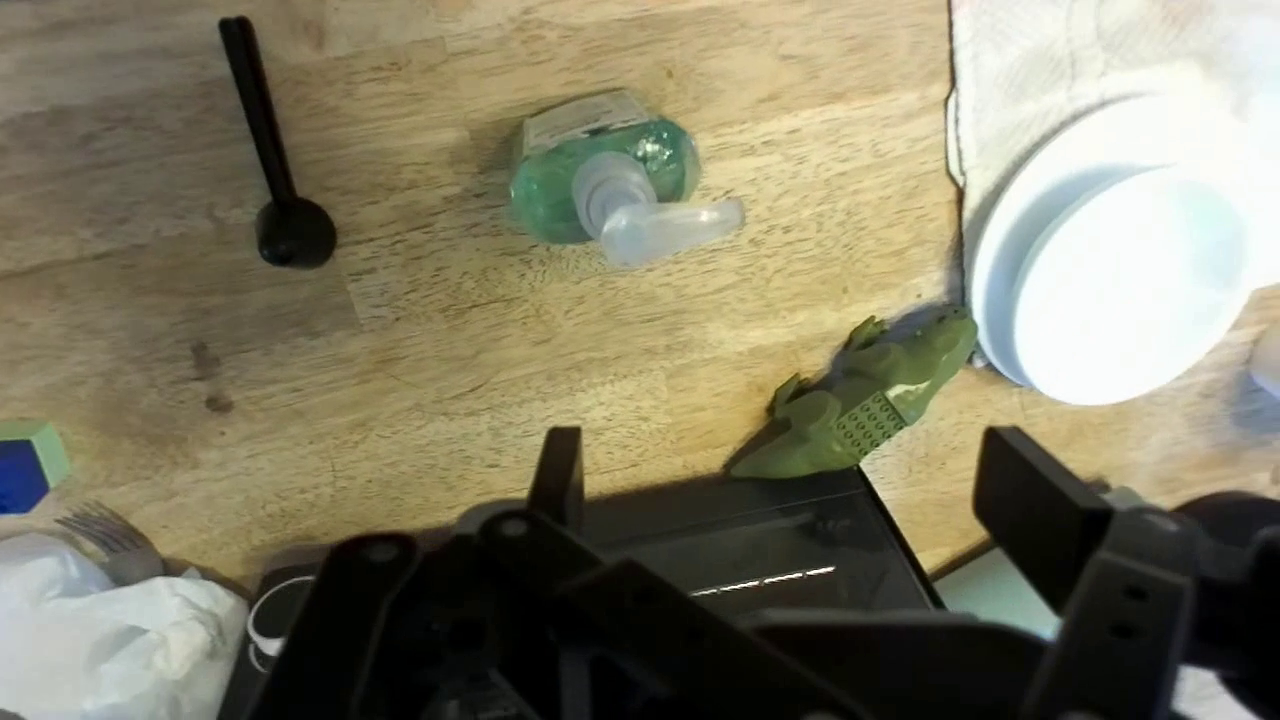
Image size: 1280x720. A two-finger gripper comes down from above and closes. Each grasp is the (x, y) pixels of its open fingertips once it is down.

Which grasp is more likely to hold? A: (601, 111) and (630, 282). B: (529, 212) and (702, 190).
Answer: A

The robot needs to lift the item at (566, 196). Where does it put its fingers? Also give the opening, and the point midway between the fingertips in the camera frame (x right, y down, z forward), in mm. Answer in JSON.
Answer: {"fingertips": [[603, 110], [631, 282]], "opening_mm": 60, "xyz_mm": [-9, -57, 253]}

